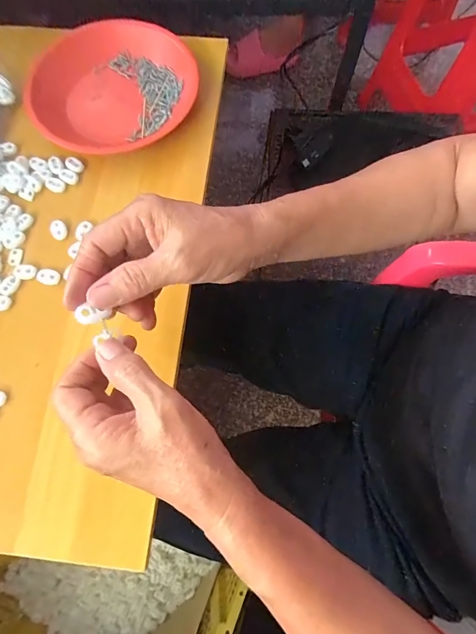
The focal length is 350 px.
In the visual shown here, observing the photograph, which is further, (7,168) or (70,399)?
(7,168)

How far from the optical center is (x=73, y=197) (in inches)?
15.13

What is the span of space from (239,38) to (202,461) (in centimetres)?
122.6

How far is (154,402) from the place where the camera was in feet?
0.649

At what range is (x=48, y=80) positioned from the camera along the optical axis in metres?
0.412

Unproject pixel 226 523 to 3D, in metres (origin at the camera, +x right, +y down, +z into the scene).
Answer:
(-0.006, 0.120, 0.201)

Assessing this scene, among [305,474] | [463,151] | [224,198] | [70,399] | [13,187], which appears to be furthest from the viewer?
[224,198]

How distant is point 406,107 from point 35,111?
43.87 inches

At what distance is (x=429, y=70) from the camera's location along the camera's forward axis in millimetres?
1137

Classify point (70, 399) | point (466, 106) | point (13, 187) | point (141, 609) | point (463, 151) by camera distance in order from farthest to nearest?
point (466, 106) > point (141, 609) > point (13, 187) > point (463, 151) > point (70, 399)

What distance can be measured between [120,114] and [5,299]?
0.255m

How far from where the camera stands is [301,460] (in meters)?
0.433

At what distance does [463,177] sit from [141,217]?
0.857 ft

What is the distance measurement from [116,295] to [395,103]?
1.218 meters

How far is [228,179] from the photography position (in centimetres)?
101.9

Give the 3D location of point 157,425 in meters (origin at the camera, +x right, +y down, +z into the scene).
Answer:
(-0.046, 0.061, 0.196)

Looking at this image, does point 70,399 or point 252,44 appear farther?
point 252,44

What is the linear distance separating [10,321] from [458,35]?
132.7 centimetres

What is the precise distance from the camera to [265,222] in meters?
0.246

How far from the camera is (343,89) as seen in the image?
114.8cm

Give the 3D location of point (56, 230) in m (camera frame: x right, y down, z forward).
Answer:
(-0.192, -0.092, 0.367)

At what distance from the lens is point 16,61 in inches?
17.52

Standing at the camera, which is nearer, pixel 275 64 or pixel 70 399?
pixel 70 399
